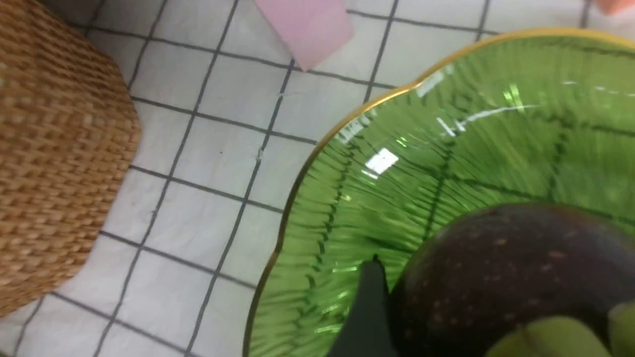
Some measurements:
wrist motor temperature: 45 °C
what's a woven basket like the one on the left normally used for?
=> It's normally used for holding or storing things.
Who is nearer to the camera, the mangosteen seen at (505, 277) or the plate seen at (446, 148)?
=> the mangosteen
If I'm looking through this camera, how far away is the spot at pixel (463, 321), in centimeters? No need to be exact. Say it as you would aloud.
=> nine centimetres
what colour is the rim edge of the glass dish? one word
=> gold
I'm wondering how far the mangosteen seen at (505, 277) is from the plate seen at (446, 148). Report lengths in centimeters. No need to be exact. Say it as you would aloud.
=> fifteen centimetres
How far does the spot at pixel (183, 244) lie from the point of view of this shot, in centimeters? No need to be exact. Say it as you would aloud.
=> twenty-five centimetres
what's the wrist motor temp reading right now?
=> 45 °C
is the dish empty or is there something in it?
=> something in it
